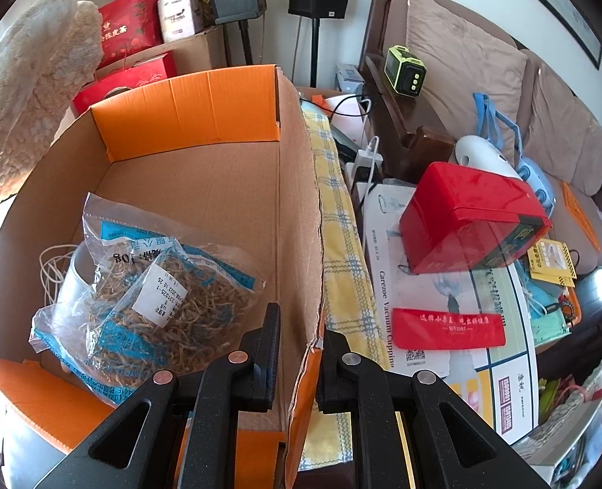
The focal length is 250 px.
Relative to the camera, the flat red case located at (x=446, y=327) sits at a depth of 0.24 metres.
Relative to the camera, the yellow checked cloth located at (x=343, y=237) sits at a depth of 0.20 metres.
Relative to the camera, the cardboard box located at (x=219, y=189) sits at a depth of 0.22 metres.
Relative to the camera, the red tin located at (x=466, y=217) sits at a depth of 0.19 metres.
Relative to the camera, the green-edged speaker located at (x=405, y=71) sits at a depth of 0.37 metres.
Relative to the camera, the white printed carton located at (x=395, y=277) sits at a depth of 0.27 metres.
